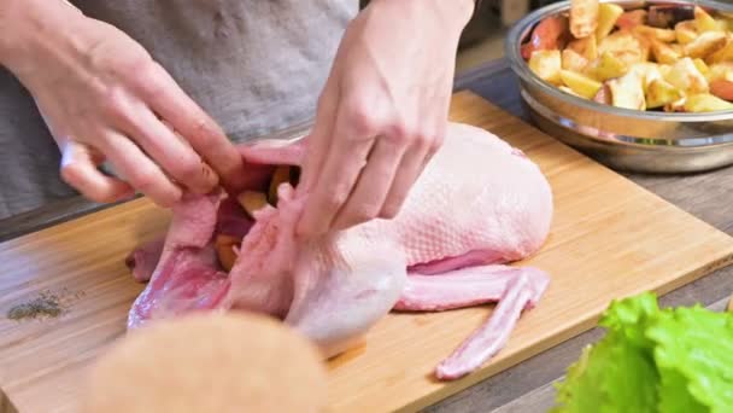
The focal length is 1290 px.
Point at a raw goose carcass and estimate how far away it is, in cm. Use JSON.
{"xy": [368, 257], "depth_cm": 107.1}
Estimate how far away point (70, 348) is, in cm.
109.1
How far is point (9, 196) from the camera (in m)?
1.354
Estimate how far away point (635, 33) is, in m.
1.410
